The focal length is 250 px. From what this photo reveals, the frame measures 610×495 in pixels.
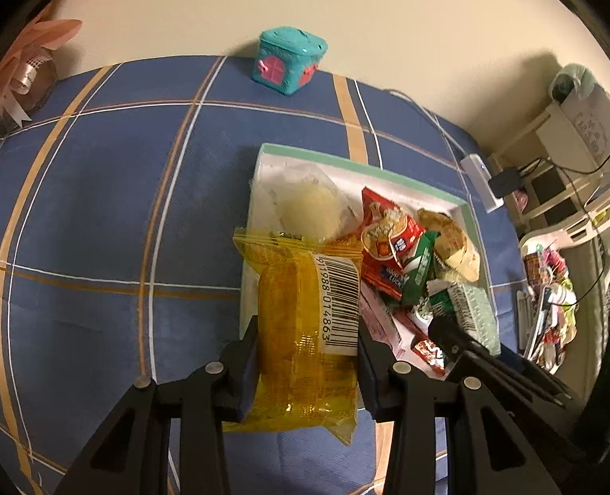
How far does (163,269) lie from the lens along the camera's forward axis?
179mm

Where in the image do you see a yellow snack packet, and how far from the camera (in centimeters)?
(302, 329), 8.7 centimeters

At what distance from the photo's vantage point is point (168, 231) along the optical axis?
190mm

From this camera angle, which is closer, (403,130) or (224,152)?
(224,152)

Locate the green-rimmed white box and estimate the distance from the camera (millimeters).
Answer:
[385, 173], 259 millimeters

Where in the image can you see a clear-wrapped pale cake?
(309, 206)

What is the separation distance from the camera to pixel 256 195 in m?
0.193

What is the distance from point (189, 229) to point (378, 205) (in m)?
0.164

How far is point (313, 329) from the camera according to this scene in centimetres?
8.7

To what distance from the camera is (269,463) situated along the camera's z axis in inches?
5.63

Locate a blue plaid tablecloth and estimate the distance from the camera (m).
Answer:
[107,226], 0.172 m

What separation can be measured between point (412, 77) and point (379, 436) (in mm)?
569

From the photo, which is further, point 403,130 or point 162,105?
point 403,130

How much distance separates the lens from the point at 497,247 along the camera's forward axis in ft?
1.118

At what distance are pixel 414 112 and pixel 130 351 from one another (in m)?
0.565

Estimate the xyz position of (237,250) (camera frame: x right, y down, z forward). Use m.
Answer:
(-0.058, 0.003, 0.204)

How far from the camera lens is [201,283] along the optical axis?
185 mm

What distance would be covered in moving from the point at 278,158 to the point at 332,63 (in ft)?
0.930

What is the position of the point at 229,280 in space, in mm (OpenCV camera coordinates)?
(-62, 27, 193)

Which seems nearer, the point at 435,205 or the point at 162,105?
the point at 162,105

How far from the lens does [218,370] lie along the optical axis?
71 millimetres
